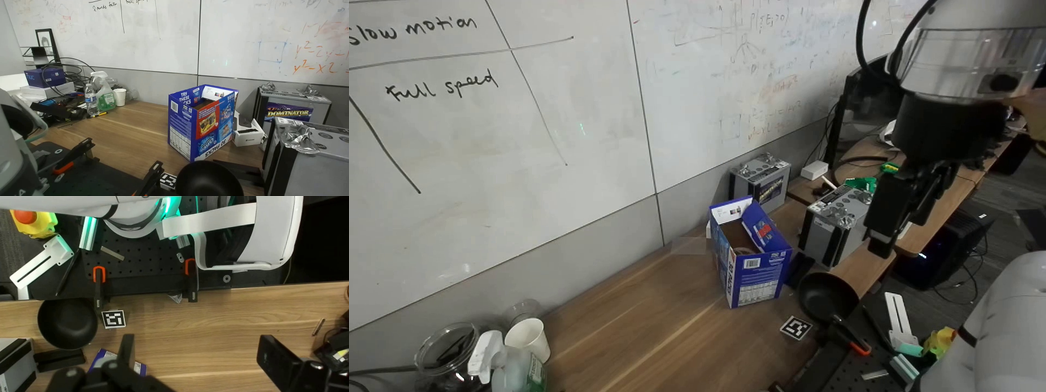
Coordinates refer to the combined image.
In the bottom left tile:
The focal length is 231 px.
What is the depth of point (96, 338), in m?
0.75
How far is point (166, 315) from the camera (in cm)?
73.4
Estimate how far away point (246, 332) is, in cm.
74.9
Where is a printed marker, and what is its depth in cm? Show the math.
Position in the image: (114, 319)
Endpoints: (103, 320), (124, 317)
Size in pixels = sqrt((124 - 103)^2 + (320 - 317)^2) = 21 px
Real size: about 6.6 cm
Depth = focal length * real size / size in pixels = 231 * 6.6 / 21 = 72.6 cm
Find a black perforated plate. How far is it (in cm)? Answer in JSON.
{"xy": [146, 259], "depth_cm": 58.1}
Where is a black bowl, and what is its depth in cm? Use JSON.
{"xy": [67, 325], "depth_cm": 72.9}
